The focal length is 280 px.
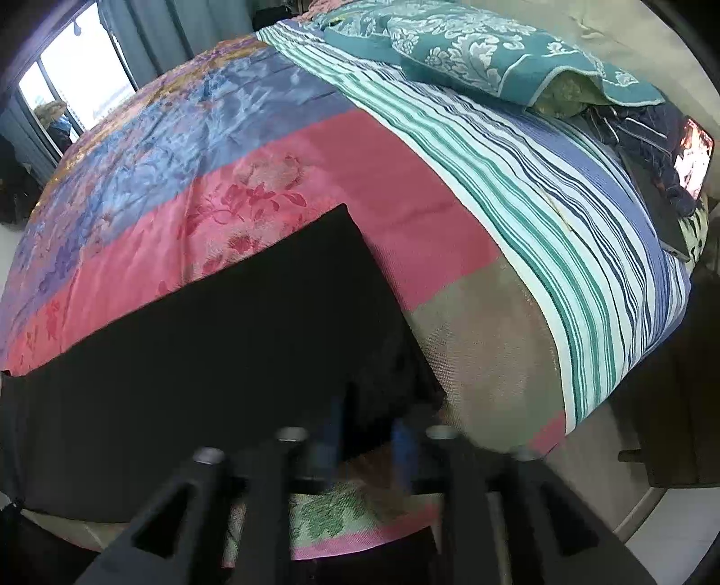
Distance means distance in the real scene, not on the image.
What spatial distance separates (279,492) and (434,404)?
0.316 feet

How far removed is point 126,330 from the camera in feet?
0.54

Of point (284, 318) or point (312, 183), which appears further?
point (312, 183)

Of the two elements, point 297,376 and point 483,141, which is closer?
point 297,376

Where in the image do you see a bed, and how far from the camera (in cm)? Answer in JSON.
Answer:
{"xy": [486, 342], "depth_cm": 14.3}

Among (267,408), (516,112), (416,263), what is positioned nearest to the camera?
(267,408)

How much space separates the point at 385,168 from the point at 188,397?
0.738ft

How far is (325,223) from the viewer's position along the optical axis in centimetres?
18.1

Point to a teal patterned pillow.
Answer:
[472, 54]

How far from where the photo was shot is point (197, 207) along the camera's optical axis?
0.23 m

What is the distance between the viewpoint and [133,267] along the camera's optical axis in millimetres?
205

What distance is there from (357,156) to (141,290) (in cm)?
23.2

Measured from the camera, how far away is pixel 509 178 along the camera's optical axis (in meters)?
0.20

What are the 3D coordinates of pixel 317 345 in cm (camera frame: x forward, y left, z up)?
(14.1, 2.3, -1.9)

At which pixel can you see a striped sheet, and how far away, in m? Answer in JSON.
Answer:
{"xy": [562, 216], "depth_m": 0.171}

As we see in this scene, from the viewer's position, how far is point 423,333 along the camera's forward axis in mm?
145

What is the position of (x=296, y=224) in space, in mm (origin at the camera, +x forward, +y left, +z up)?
(198, 49, 64)

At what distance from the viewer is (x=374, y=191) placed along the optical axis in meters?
0.20

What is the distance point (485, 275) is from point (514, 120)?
0.25m

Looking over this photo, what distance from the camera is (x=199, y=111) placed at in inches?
14.09
